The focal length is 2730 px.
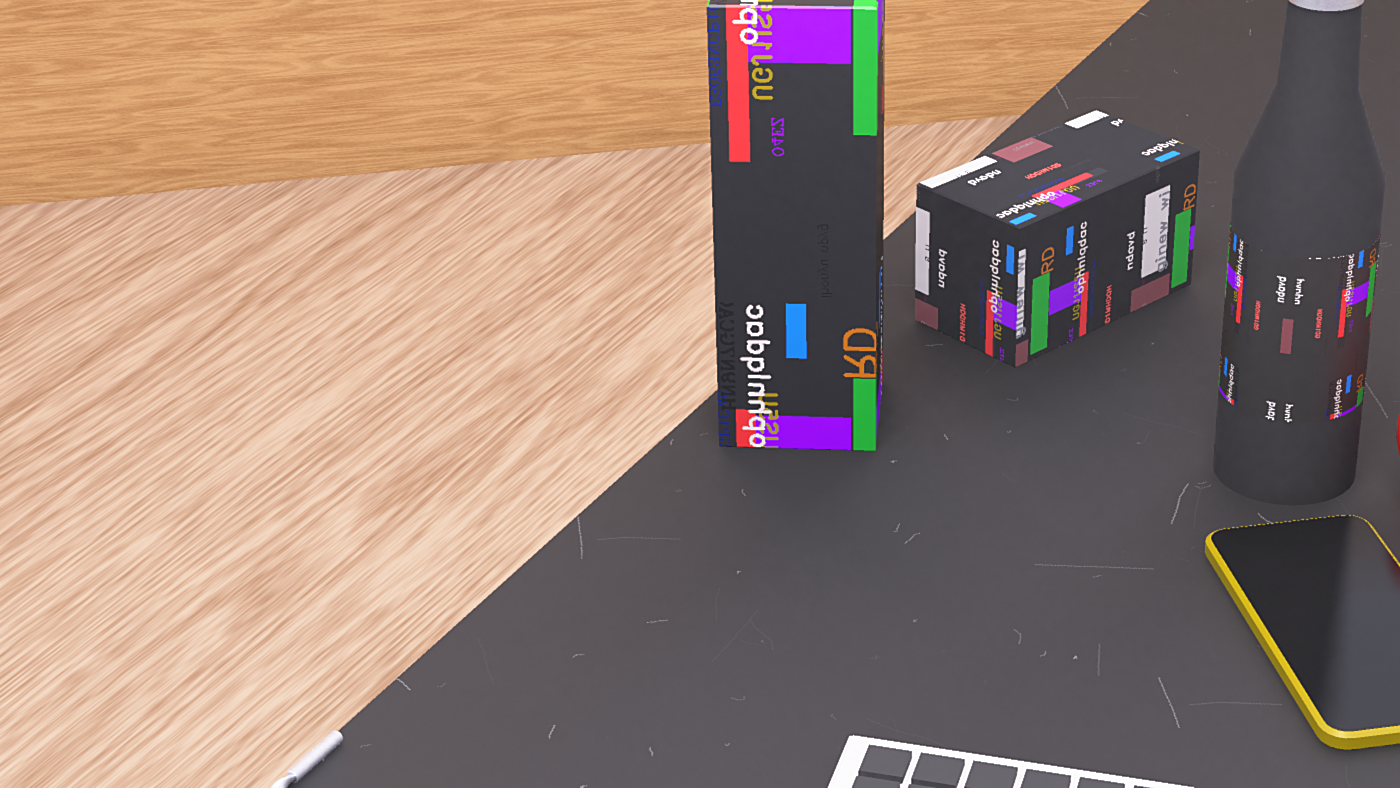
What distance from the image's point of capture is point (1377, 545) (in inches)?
43.34

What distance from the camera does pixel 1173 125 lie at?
1.492m

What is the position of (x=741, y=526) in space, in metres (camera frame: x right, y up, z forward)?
(0.017, -0.055, 1.143)

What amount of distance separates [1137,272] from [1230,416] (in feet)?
0.534

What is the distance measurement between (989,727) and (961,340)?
0.994 feet

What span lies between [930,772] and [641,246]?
7.953 feet

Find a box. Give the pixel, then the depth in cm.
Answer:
(798, 220), 114.3 cm

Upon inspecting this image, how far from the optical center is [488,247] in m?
3.372

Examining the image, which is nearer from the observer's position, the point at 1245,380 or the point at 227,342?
the point at 1245,380

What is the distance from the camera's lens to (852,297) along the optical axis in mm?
1157

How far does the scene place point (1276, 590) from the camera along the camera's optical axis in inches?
42.30

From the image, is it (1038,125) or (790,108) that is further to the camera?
(1038,125)

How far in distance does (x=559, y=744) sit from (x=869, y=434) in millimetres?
244

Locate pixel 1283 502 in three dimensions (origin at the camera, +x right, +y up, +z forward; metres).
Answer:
(0.244, -0.045, 1.145)

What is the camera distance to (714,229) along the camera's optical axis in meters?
1.149

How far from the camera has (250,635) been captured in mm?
2638

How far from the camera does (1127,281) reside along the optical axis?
1289 mm

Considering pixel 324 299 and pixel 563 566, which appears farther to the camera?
pixel 324 299
